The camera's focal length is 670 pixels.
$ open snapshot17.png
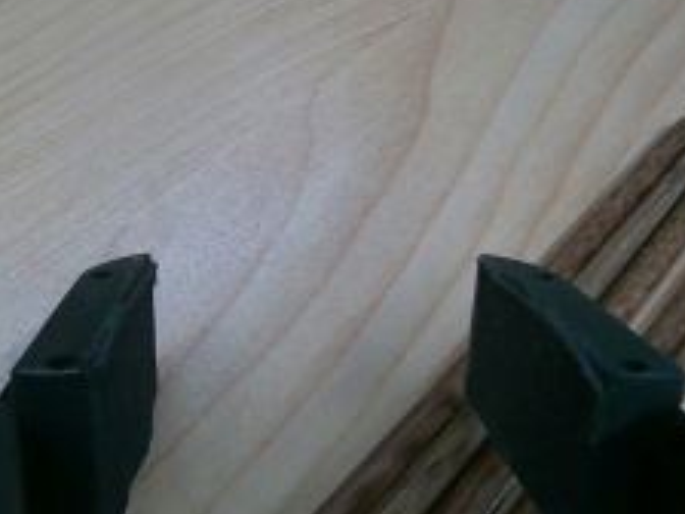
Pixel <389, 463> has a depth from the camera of 11 centimetres.
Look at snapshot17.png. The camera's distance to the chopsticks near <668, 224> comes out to 14 centimetres.
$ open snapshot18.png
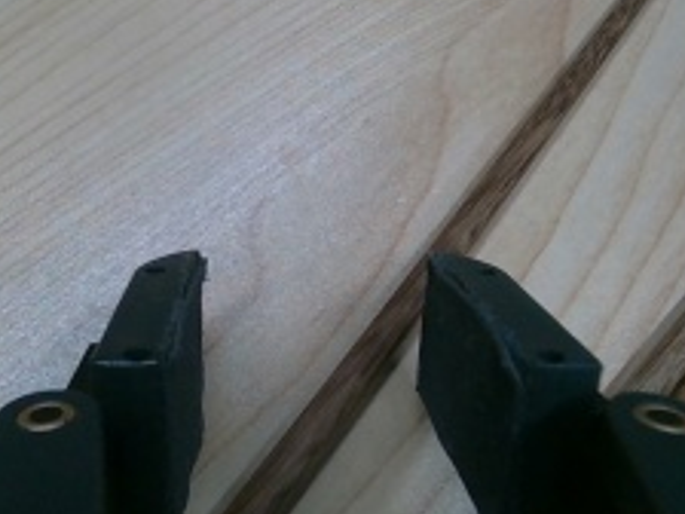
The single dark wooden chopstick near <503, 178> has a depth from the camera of 13 centimetres.
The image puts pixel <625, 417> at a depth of 7 centimetres.
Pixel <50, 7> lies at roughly 13 centimetres from the camera.
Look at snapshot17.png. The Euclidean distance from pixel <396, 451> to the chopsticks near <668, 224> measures 8 centimetres.
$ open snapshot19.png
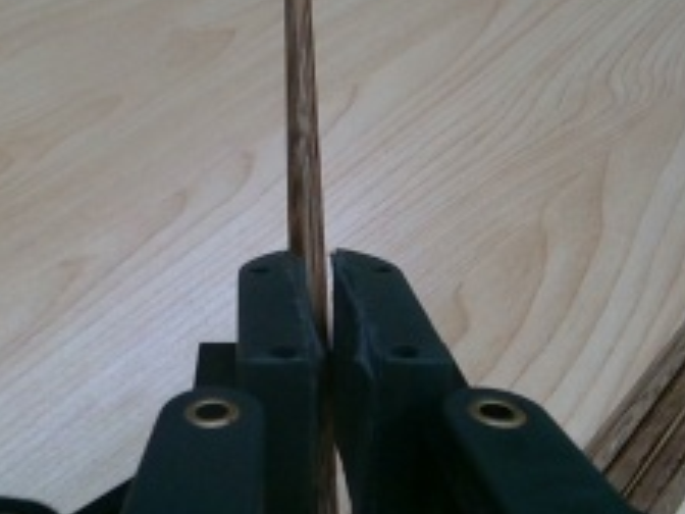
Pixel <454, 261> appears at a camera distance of 25 centimetres.
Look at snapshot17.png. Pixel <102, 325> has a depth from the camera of 7 centimetres.
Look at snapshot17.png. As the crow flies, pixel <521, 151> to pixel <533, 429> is 8 centimetres.
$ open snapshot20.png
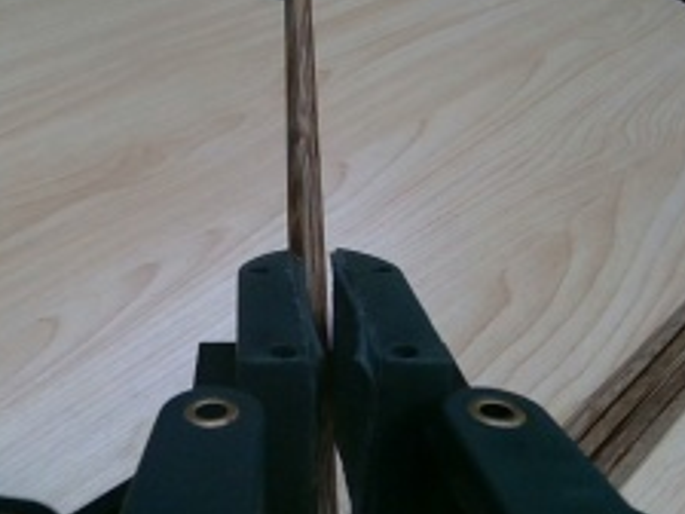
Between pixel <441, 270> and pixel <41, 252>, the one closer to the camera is pixel <41, 252>.
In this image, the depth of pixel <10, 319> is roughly 25 centimetres.
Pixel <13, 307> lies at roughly 26 centimetres from the camera.
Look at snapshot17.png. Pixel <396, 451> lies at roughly 11 centimetres from the camera.
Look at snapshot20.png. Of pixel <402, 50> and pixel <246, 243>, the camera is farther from pixel <402, 50>.
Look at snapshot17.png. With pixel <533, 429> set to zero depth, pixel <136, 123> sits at 5 centimetres.
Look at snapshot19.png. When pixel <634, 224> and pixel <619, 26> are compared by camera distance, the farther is pixel <619, 26>.
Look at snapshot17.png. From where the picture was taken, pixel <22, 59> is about 13 centimetres away.
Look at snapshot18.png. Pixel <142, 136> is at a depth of 12 centimetres.
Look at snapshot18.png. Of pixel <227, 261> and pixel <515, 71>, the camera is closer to pixel <227, 261>.
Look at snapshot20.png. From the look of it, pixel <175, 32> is 39 centimetres from the camera.
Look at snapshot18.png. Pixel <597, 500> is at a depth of 7 centimetres.
